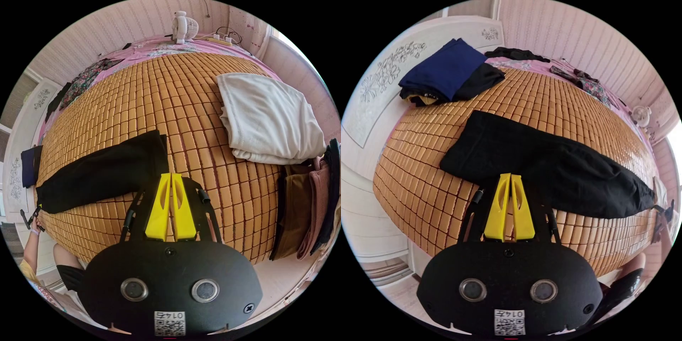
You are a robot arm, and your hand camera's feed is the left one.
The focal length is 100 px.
The distance between the camera and the mat at x=170, y=99 comes out to twenty-two centimetres.
The distance between the camera and pixel x=235, y=161 comes out to seventeen centimetres.
The distance between the camera and the pants at x=102, y=174 comes out to twenty centimetres.
